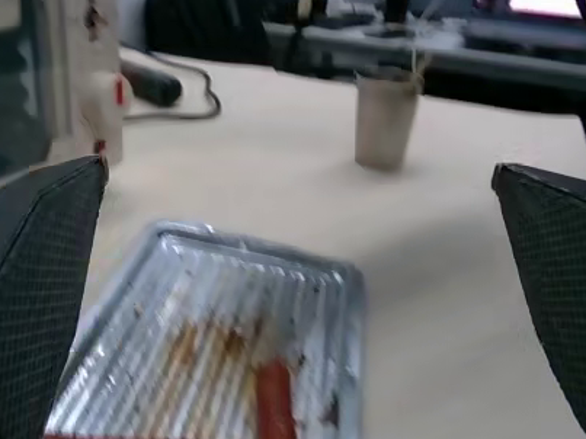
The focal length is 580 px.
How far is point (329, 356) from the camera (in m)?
0.288
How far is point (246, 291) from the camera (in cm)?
33.4
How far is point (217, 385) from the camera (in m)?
0.266
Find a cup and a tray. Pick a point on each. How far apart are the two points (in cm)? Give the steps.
Cup: pixel (388, 90), depth: about 51.8 cm
Tray: pixel (201, 303), depth: about 32.0 cm
Gap in the image plane: about 20.3 cm
Depth gap = 51.8 - 32.0 = 19.8 cm
Straight-line distance = sqrt(gap in the image plane^2 + depth gap^2) = sqrt(20.3^2 + 19.8^2) = 28.4 cm
